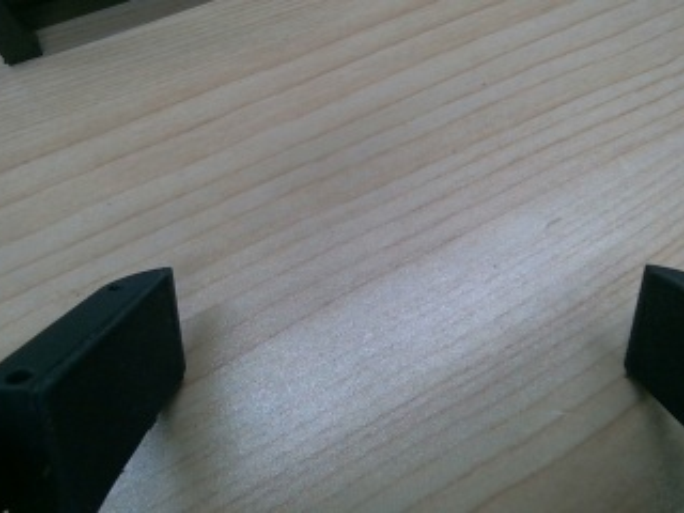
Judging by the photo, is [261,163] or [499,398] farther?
[261,163]

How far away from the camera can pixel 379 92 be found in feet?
0.408

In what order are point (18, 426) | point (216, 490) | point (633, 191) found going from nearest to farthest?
point (18, 426) → point (216, 490) → point (633, 191)

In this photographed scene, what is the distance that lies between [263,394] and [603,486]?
62 mm

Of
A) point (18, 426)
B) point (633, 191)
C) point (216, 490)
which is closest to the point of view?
point (18, 426)

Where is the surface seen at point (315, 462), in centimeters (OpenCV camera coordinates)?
(-0.5, 3.6, 8.1)

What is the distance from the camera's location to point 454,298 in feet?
0.312

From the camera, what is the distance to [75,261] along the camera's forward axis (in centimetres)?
10.1

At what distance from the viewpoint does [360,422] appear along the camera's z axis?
0.084 metres

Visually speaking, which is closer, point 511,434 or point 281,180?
point 511,434

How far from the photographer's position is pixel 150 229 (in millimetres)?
105

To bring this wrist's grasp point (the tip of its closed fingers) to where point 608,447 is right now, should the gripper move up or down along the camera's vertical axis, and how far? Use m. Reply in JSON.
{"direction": "down", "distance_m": 0.026}

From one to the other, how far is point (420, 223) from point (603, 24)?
95mm

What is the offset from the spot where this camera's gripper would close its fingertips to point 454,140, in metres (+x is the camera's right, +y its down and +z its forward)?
(0.016, -0.037, 0.002)

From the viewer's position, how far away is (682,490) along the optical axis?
0.247 feet

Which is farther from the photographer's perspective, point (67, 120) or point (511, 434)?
point (67, 120)

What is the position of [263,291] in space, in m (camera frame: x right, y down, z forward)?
(-0.016, 0.007, 0.097)

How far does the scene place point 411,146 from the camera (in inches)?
4.51

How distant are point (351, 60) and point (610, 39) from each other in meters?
0.077

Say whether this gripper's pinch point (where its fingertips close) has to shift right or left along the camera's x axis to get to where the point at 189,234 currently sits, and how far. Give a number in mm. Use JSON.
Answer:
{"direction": "left", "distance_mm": 46}

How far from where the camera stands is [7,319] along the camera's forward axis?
0.095m

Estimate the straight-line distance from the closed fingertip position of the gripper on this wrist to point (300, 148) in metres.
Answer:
0.041

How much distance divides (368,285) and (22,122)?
0.330 feet

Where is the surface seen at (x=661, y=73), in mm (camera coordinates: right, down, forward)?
(90, -51, 127)

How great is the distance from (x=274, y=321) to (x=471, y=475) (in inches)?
1.81

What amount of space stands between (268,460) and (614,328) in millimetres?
71

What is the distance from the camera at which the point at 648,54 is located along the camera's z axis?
0.131 m
